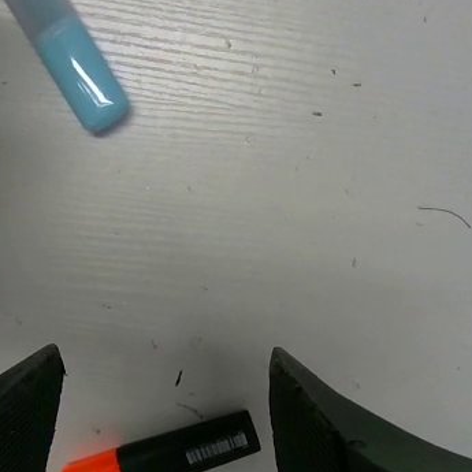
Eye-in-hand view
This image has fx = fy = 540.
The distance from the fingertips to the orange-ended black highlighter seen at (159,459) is fourteen centimetres.
